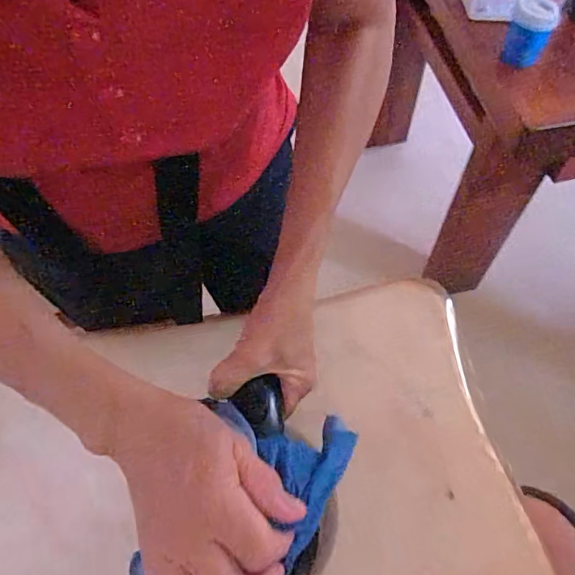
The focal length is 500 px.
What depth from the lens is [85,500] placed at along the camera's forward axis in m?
0.586

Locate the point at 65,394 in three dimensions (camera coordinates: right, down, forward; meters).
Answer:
(-0.136, 0.065, 0.328)

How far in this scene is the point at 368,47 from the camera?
1.144 feet

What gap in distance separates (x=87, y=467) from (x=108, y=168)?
0.374 metres

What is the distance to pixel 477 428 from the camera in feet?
1.951

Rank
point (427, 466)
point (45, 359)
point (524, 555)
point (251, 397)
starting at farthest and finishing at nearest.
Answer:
1. point (427, 466)
2. point (524, 555)
3. point (251, 397)
4. point (45, 359)

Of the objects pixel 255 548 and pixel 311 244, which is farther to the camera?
pixel 311 244

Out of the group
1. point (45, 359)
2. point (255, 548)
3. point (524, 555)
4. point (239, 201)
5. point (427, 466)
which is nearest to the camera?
point (255, 548)

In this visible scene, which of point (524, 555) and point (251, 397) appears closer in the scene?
point (251, 397)

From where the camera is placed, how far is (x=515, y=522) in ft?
1.751

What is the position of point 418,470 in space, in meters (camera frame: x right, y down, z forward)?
(0.154, 0.211, 0.579)

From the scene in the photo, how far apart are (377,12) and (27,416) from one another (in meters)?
0.576

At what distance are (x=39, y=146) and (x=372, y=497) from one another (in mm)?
478

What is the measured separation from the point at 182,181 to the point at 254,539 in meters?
0.258

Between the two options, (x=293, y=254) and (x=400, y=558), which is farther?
(x=400, y=558)

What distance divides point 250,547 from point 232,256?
0.211 m

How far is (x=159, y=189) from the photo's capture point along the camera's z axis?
0.398 m

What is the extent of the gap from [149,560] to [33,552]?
0.357 m

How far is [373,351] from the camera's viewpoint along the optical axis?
25.65 inches

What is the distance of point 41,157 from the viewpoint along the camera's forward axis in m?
0.363

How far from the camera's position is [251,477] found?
0.993 ft

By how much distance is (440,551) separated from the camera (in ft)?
1.742

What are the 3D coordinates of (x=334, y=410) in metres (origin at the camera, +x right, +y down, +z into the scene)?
(0.061, 0.149, 0.620)
